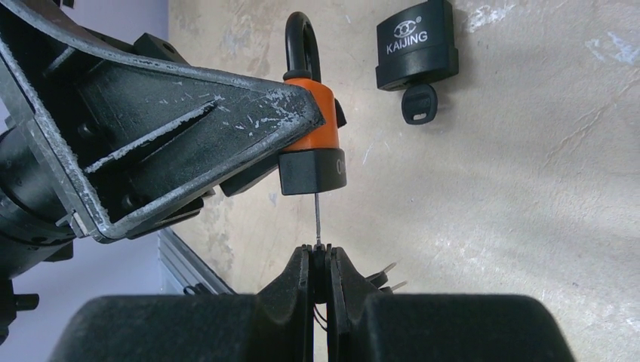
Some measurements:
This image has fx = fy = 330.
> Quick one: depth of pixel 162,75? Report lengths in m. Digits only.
0.115
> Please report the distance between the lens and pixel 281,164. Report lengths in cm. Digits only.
11.8
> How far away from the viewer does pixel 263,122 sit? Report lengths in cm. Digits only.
11.1
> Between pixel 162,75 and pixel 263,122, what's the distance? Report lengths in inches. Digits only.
1.6
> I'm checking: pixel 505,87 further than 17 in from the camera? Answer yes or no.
no
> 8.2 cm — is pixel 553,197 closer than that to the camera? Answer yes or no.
no
